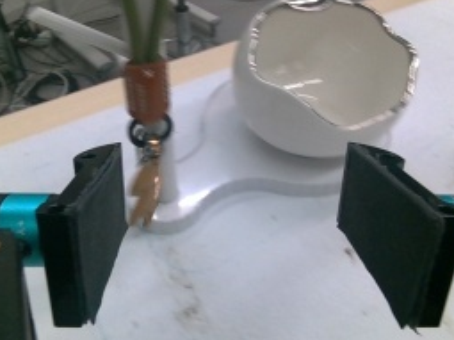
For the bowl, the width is 0.127 metres.
